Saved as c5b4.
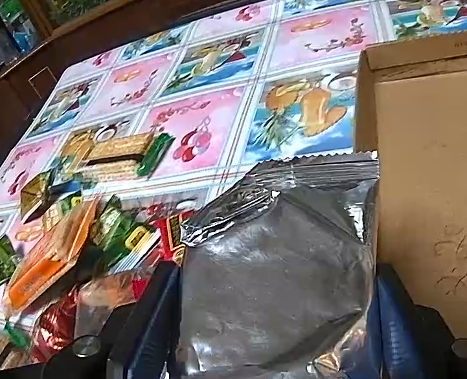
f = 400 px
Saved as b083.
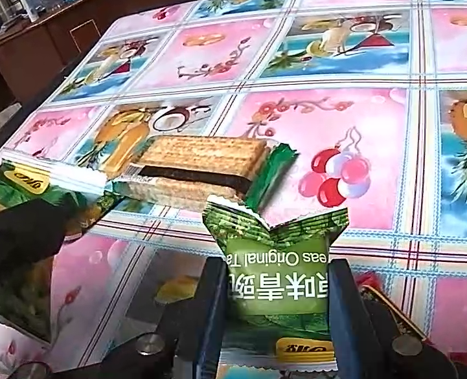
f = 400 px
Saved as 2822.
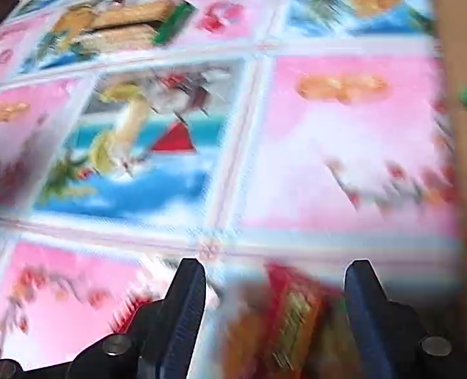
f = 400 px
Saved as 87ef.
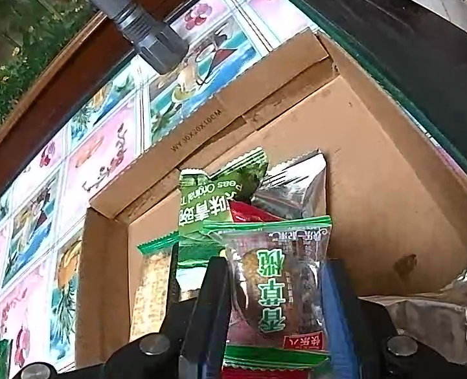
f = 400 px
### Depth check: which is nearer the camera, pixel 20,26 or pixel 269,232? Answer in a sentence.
Looking at pixel 20,26 and pixel 269,232, what sits nearer the lens is pixel 269,232.

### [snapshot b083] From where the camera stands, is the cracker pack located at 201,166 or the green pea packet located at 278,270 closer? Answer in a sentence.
The nearer to the camera, of the cracker pack located at 201,166 and the green pea packet located at 278,270, is the green pea packet.

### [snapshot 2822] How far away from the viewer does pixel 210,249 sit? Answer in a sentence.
The depth of pixel 210,249 is 0.189 metres.

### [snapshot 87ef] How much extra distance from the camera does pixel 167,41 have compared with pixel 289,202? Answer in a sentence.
Measured from the camera, pixel 167,41 sits behind pixel 289,202 by 0.221 metres.

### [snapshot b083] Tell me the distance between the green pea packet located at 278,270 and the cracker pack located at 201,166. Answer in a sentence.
The actual distance between the green pea packet located at 278,270 and the cracker pack located at 201,166 is close to 0.129 metres.

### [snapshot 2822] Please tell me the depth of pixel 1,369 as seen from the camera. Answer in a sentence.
From where the picture was taken, pixel 1,369 is about 0.070 metres away.

